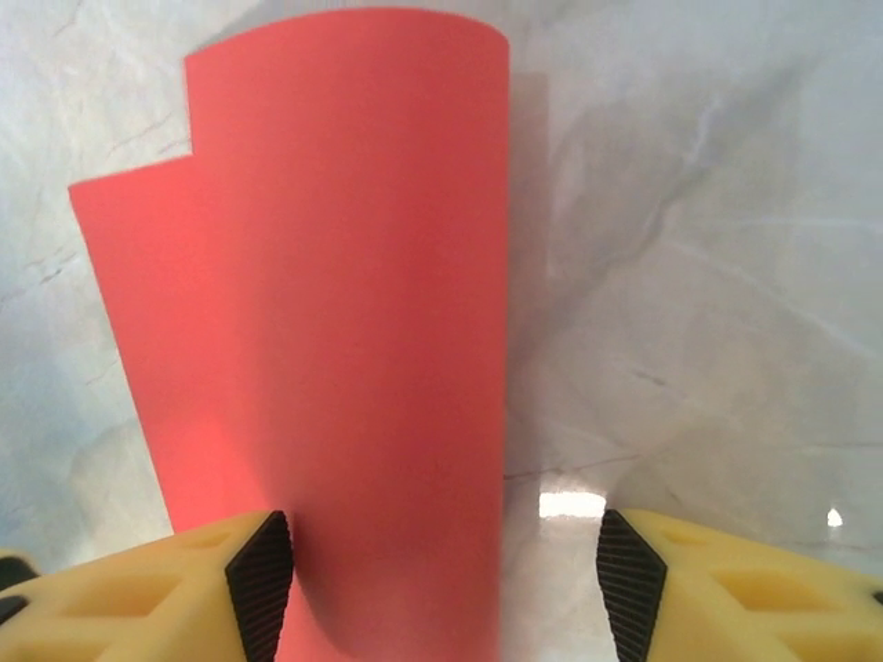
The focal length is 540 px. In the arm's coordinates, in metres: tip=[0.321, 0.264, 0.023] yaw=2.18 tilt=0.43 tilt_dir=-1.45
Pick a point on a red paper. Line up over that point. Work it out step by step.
Red paper: at (301, 275)
Where the gripper would land: (443, 537)
Gap right in the image ≈ -0.019 m
Gap up in the image ≈ 0.046 m
Image right, in the arm's axes = (cos(yaw), sin(yaw)) = (cos(2.18), sin(2.18)) = (-0.572, 0.820)
Image up, in the arm's axes = (-sin(yaw), cos(yaw)) = (-0.820, -0.572)
Move = gap right × image right + gap up × image up = -0.019 × (-0.572, 0.820) + 0.046 × (-0.820, -0.572) = (-0.027, -0.042) m
New position = tip + move = (0.321, 0.264) + (-0.027, -0.042) = (0.294, 0.222) m
Distance to move = √((-0.027)² + (-0.042)²) = 0.050 m
Lined up before the move (within 0.02 m)? 0.050 ≥ 0.02, so no
